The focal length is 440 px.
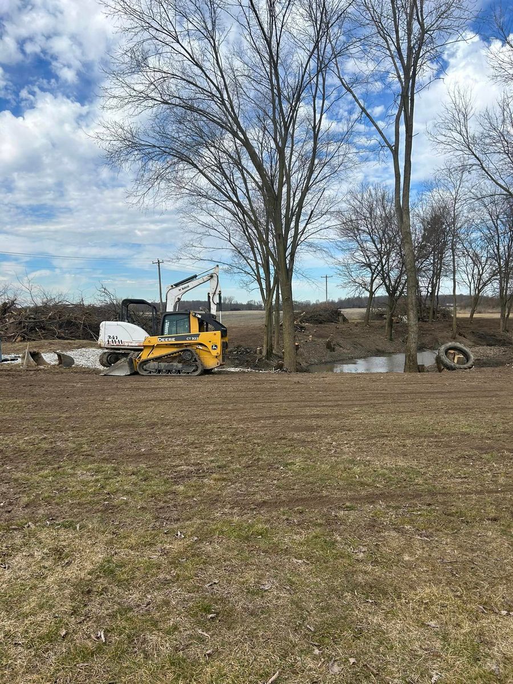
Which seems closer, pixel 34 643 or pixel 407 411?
pixel 34 643

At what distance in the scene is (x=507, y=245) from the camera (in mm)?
35656

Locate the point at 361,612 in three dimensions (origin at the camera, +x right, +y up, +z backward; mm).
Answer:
(612, -1582, -2553)

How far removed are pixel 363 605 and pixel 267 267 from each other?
66.1 feet

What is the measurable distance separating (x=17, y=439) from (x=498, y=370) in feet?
41.6

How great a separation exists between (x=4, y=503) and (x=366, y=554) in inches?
128

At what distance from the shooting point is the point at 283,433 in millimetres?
6480

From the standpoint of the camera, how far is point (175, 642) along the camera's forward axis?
2.34 m

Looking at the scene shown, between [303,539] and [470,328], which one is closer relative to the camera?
[303,539]

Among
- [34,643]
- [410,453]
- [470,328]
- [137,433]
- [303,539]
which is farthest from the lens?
[470,328]

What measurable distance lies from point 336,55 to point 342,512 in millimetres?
14926

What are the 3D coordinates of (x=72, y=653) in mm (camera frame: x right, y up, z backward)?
(-959, -1620, -2270)

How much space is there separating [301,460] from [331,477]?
0.63m

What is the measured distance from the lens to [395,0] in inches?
534

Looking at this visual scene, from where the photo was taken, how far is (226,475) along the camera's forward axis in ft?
15.5

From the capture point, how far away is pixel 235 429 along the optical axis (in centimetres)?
674

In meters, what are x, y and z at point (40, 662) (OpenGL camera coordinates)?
(-1.10, -1.63, -2.22)

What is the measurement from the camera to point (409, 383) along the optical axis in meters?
11.0

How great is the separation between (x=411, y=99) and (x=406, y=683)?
16430 millimetres

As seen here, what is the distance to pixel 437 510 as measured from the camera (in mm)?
3832

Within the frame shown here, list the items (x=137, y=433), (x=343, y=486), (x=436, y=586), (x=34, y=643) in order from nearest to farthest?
1. (x=34, y=643)
2. (x=436, y=586)
3. (x=343, y=486)
4. (x=137, y=433)

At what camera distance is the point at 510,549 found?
10.4ft
